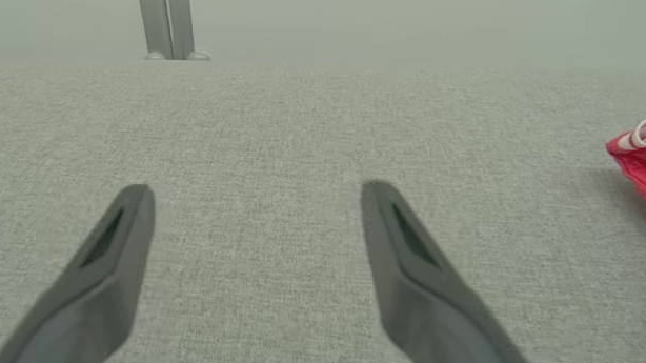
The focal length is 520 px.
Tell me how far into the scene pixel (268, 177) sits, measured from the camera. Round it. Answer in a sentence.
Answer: I'd say 11 inches.
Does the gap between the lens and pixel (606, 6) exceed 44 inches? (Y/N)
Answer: N.
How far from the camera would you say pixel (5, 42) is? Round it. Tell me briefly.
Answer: Around 29 inches.
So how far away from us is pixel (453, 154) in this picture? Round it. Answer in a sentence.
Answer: The depth is 13 inches.
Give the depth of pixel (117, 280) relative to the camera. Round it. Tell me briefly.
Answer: Depth: 3 inches.
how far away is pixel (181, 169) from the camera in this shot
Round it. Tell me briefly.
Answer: Somewhere near 11 inches.
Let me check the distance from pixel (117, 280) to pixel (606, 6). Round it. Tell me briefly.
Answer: 32 inches
